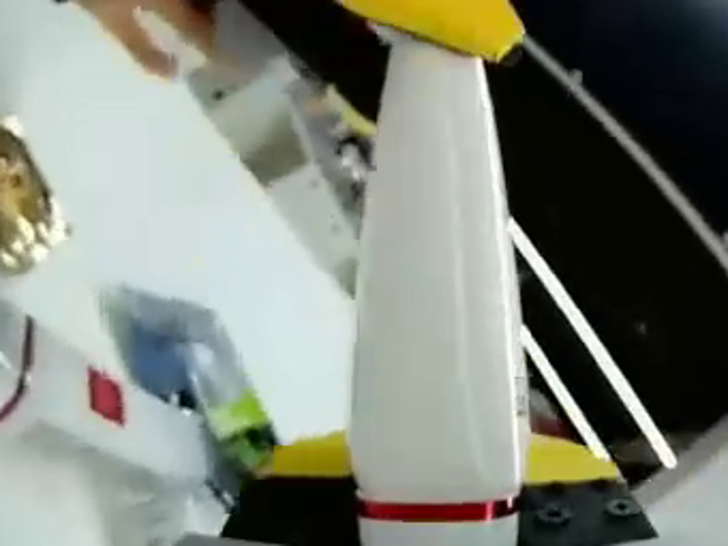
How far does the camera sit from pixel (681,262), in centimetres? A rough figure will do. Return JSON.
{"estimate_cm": 265}

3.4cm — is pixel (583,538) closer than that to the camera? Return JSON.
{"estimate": false}

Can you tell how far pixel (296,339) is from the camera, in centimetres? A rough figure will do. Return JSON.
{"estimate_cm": 47}

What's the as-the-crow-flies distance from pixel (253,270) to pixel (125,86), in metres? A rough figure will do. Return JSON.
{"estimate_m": 0.21}

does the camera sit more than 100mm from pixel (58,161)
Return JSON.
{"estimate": true}

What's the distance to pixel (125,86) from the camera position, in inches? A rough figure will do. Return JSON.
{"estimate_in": 12}

